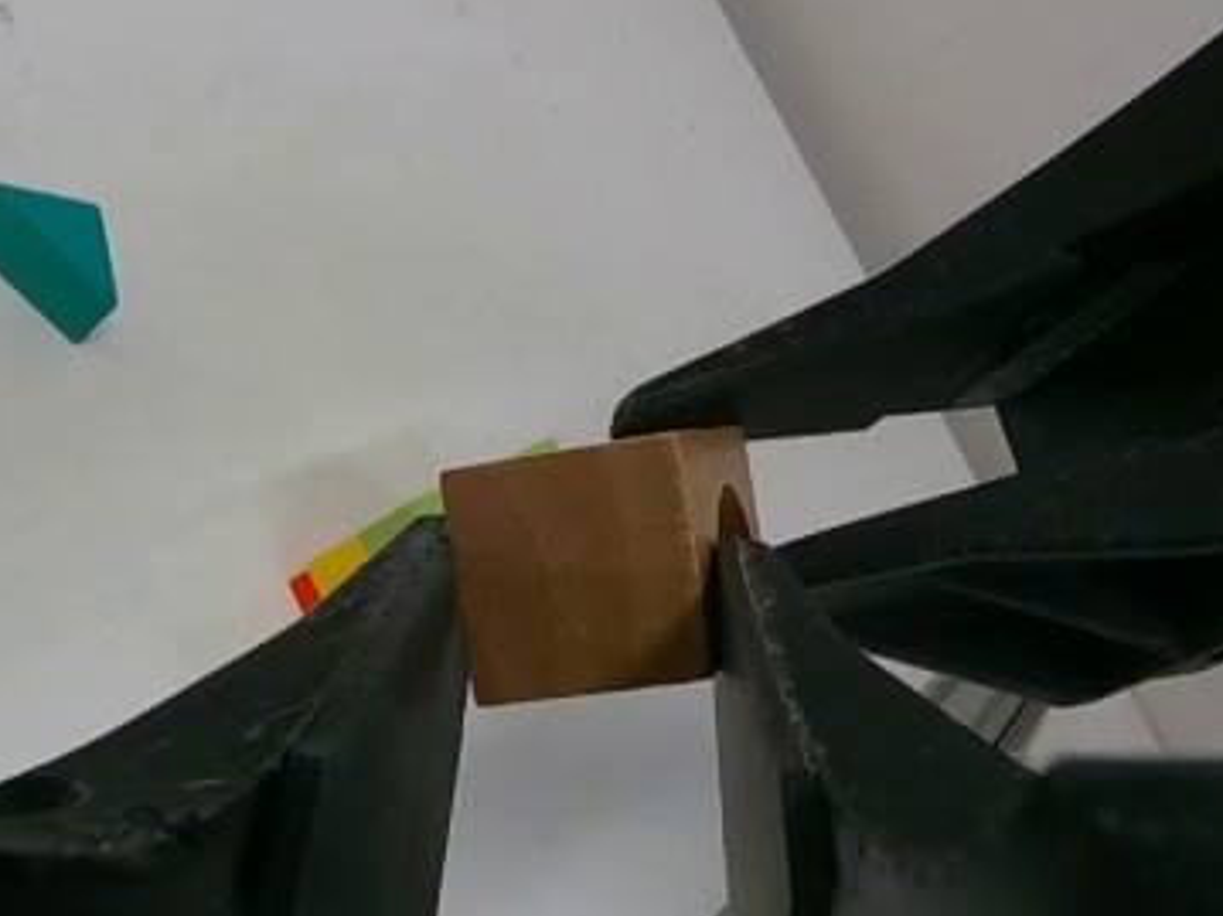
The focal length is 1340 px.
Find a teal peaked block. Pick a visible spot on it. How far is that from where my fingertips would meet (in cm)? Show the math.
Where the fingertips would meet: pixel (586, 560), depth ~ 14.9 cm
Teal peaked block: pixel (45, 243), depth ~ 37.3 cm
Forward = object depth - fingertip depth = 37.3 - 14.9 = 22.4 cm
Right of the fingertips ~ -16.0 cm
Down from the fingertips ~ -6.3 cm
Distance = sqrt(forward**2 + right**2 + down**2) = sqrt(22.4**2 + (-16.0)**2 + (-6.3)**2) = 28.2 cm
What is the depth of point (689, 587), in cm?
13.4
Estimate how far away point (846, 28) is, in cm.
89.6
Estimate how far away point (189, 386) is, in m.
0.417
